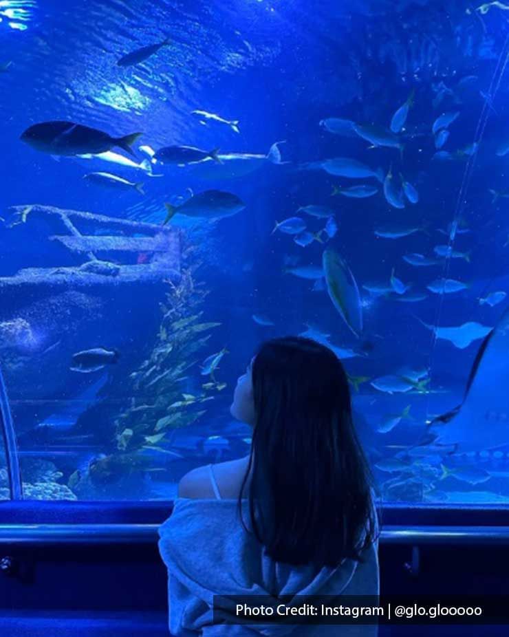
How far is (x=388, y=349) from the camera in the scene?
6.77 m

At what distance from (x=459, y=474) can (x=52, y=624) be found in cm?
459

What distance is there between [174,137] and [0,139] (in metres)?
1.98

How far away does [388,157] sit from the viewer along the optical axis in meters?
6.79

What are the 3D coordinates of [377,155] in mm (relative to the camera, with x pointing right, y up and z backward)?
(1456, 1918, -6832)

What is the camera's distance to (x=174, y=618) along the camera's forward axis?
1.14 metres

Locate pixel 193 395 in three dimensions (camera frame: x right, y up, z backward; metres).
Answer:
(-0.65, -0.83, -6.21)

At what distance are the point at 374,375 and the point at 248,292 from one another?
1.75 m

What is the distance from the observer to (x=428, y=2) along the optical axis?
589cm

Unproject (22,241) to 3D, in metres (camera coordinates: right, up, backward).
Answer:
(-2.61, 0.87, -6.52)

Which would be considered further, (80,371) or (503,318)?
(80,371)

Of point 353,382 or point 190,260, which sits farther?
point 190,260

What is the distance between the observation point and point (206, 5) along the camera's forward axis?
5738 mm

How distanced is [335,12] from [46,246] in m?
4.00

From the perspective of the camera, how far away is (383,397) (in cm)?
630

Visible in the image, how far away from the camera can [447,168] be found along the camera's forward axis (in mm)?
6707

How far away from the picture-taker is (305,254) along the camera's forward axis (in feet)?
22.6

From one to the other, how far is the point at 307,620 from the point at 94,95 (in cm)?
616

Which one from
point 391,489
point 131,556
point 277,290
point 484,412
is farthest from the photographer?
point 277,290

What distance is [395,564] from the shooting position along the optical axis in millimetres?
1850

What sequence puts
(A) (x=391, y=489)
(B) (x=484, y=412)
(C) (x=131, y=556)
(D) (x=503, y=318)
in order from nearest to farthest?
(C) (x=131, y=556), (D) (x=503, y=318), (B) (x=484, y=412), (A) (x=391, y=489)

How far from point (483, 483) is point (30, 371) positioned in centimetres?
509

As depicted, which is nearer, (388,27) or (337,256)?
(337,256)
